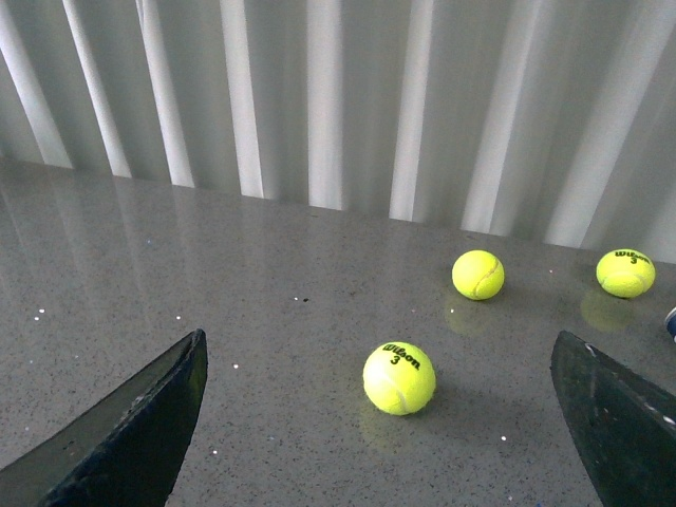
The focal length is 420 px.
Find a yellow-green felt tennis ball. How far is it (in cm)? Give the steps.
Position in the image: (399, 379)
Edge pixels: (363, 378), (435, 378)
Size in pixels = 435 - 363 = 72 px
Actual size: about 6.7 cm
Distance from the camera = focal length * actual size / size in pixels = 420 * 6.7 / 72 = 39.1 cm
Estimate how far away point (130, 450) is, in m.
0.07
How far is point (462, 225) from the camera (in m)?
0.75
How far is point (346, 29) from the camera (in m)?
0.62
